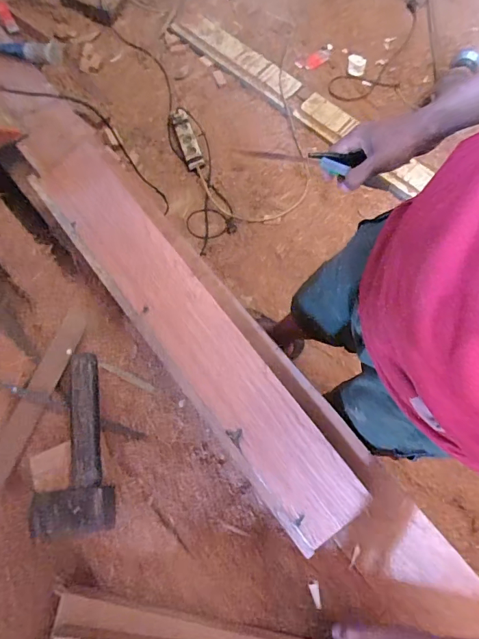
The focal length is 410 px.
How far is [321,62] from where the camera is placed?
6.222ft

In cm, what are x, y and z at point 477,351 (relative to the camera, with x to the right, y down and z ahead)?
(15.4, 2.1, 26.8)

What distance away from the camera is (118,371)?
0.712 metres

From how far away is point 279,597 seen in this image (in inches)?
23.06

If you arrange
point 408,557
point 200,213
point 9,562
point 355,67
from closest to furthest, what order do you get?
1. point 408,557
2. point 9,562
3. point 200,213
4. point 355,67

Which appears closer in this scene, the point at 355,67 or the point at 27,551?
the point at 27,551

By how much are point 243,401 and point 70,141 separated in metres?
0.622

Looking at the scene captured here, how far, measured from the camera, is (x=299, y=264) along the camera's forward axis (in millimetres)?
1575

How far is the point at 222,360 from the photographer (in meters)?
0.643

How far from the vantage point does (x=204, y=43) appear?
6.184 feet

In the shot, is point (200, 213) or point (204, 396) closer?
point (204, 396)

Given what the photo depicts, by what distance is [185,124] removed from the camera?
5.583 ft

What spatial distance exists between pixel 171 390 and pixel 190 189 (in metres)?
1.125

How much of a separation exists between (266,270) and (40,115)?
931 millimetres

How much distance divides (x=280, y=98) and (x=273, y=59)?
251 mm

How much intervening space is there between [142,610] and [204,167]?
1.507m

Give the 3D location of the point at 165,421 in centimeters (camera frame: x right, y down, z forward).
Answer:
(-12.5, 17.1, 69.4)

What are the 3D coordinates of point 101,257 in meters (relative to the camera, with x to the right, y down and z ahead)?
(-0.234, -0.105, 0.702)

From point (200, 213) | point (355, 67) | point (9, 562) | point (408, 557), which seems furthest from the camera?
point (355, 67)

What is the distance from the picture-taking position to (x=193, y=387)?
64.0cm

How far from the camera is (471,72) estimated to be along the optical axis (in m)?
1.631

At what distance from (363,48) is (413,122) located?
5.992 ft

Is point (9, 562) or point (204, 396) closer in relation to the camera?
point (204, 396)
